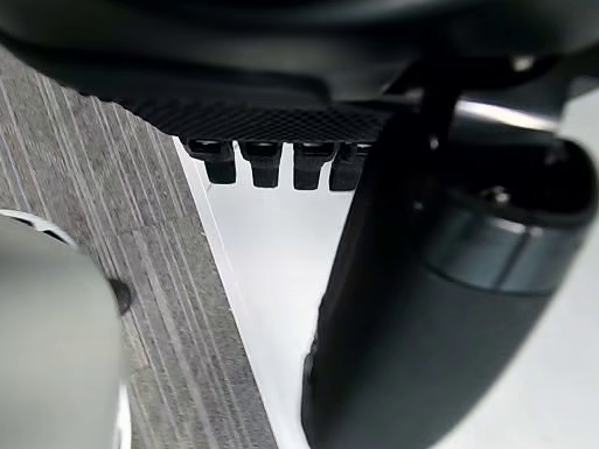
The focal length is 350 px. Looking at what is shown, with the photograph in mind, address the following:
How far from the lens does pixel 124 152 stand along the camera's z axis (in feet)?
1.871

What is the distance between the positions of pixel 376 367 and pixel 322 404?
1.8cm

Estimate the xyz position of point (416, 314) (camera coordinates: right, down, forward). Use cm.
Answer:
(1.6, 1.3, 4.9)

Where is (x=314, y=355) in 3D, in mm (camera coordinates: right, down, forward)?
(3, 26, 68)

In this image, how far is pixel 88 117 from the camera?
0.556 m

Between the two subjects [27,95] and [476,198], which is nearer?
[476,198]

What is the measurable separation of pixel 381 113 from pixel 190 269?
0.573 metres

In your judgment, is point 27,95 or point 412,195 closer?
point 412,195

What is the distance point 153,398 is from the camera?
535 millimetres

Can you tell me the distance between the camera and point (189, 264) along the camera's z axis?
0.584 metres

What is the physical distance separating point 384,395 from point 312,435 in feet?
0.085

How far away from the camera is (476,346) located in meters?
0.052

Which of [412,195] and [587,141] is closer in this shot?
[412,195]

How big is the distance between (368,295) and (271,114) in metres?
0.041

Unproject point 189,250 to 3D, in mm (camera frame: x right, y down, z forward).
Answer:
(-186, 44, 588)

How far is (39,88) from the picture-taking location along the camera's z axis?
0.535 metres

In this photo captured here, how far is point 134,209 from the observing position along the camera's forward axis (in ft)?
1.855

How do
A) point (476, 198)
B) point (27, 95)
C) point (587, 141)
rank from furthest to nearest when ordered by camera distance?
point (27, 95) → point (587, 141) → point (476, 198)

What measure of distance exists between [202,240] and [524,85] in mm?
588

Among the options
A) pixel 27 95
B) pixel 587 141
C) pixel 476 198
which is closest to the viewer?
pixel 476 198

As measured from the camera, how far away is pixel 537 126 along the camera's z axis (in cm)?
4.6

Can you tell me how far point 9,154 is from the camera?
1.679 feet

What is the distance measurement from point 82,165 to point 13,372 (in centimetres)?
54.5
